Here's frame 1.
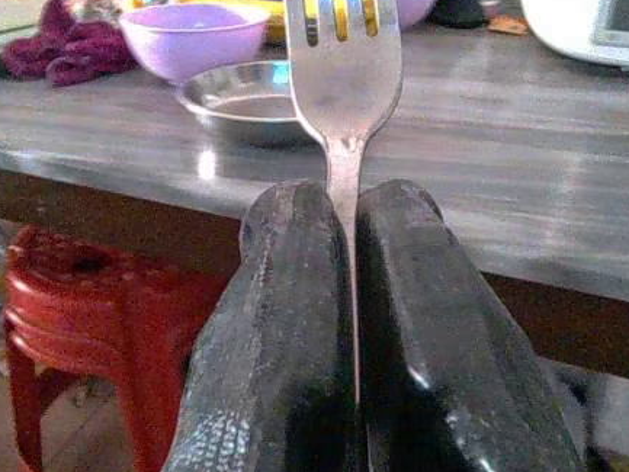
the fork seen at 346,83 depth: 11.5 centimeters
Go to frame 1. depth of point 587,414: 84.4 centimeters
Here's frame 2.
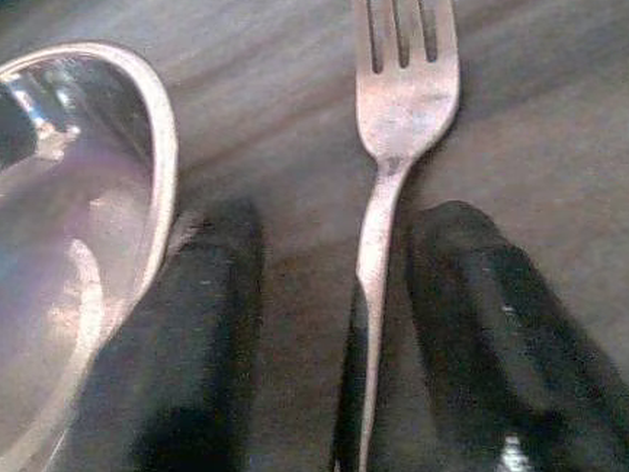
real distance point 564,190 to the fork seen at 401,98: 3.9 centimeters
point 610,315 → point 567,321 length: 0.6 centimeters
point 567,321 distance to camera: 7.6 centimeters
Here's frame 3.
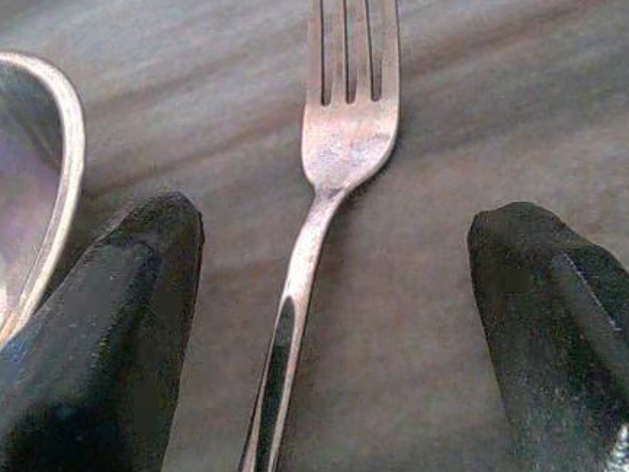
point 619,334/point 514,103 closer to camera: point 619,334
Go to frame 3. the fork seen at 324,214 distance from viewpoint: 11.2 centimeters
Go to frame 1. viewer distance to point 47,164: 41.6 centimeters
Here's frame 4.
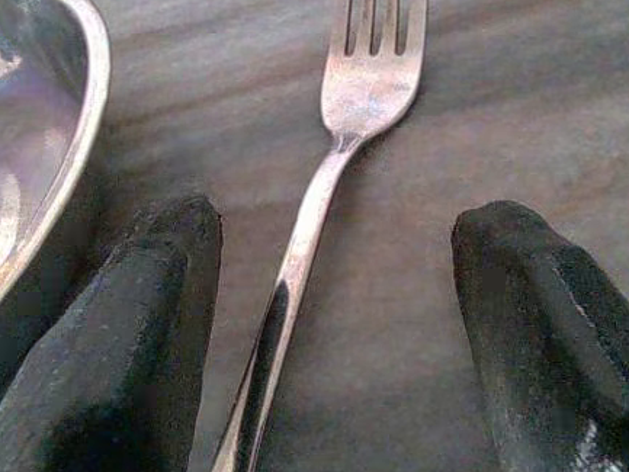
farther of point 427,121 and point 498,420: point 427,121
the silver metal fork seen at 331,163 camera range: 11.4 centimeters
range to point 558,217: 9.4 centimeters
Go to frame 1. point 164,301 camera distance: 71.5 centimeters
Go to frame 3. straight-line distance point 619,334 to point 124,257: 6.0 centimeters
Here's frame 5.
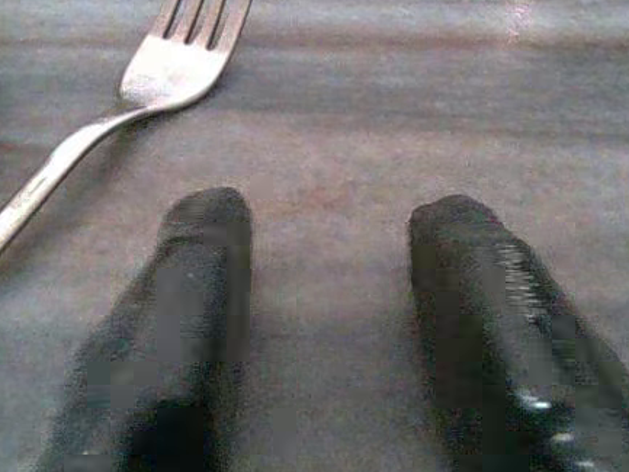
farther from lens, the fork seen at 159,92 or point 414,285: the fork seen at 159,92
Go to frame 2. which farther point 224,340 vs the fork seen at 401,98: the fork seen at 401,98
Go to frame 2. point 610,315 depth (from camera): 7.6 centimeters
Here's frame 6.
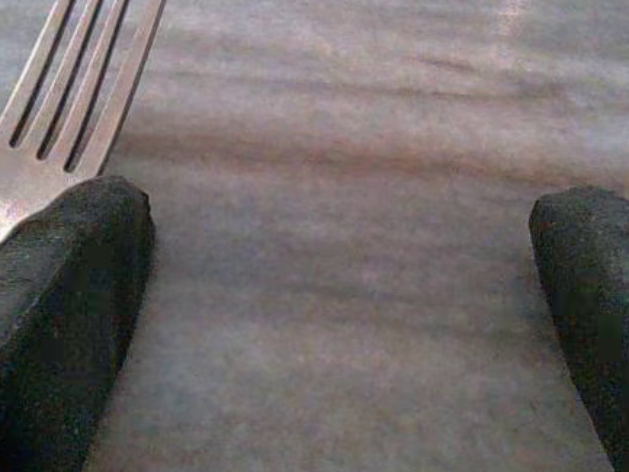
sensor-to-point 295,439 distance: 8.1 centimeters
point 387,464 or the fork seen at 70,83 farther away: the fork seen at 70,83
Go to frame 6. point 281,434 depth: 8.1 centimeters
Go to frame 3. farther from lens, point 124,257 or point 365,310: point 365,310
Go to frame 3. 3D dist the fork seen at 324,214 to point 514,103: 4.3 centimeters
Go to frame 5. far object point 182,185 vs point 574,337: point 182,185
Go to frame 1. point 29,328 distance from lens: 75.3 centimeters
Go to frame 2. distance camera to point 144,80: 13.2 centimeters
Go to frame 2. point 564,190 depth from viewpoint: 9.0 centimeters
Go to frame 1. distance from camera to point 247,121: 40.4 centimeters
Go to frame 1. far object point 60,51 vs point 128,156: point 60,51
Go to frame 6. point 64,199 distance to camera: 8.7 centimeters
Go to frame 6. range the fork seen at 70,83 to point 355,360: 7.4 centimeters
